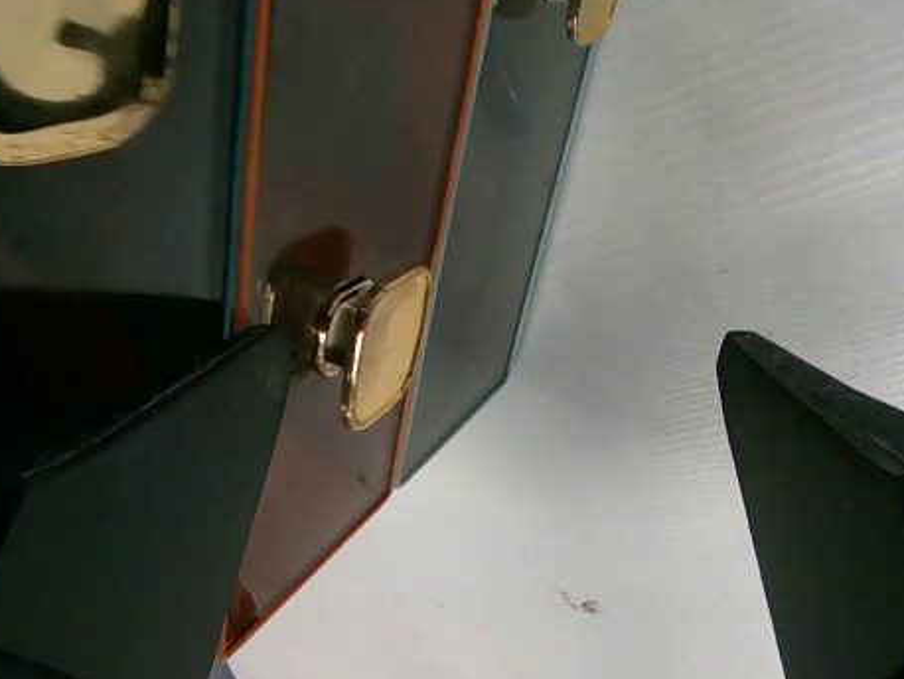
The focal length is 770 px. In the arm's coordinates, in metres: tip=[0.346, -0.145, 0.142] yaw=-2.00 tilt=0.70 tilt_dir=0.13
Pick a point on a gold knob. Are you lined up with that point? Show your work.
Gold knob: pixel (376, 346)
Going straight down, the gripper lands at: (667, 205)
Gap right in the picture ~ -0.030 m
Gap up in the picture ~ -0.006 m
Picture right, in the arm's axes = (cos(yaw), sin(yaw)) = (cos(-2.00), sin(-2.00)) = (-0.416, -0.909)
Picture up, in the arm's axes = (-sin(yaw), cos(yaw)) = (0.909, -0.416)
Move = gap right * picture right + gap up * picture up = -0.030 * (-0.416, -0.909) + (-0.006) * (0.909, -0.416) = (0.007, 0.030) m
Target = tip + move = (0.346, -0.145) + (0.007, 0.030) = (0.353, -0.115) m
Length of the move = sqrt(0.007**2 + 0.030**2) = 0.031 m
Lined up (within 0.02 m)? 0.031 >= 0.02, so no
